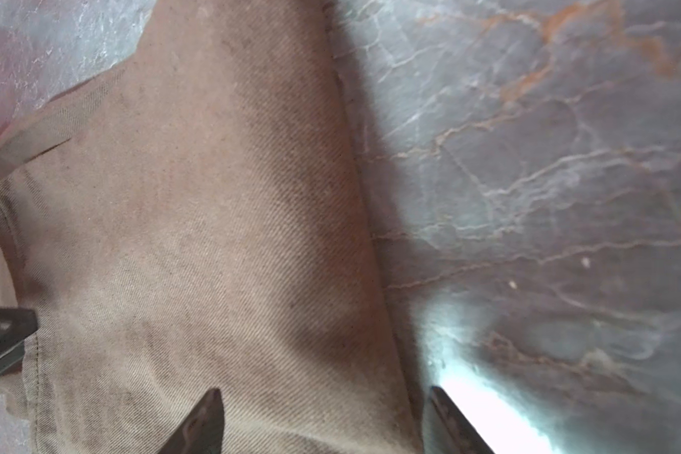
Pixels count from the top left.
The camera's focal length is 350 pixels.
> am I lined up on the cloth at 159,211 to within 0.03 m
no
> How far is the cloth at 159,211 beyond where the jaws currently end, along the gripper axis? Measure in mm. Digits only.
76
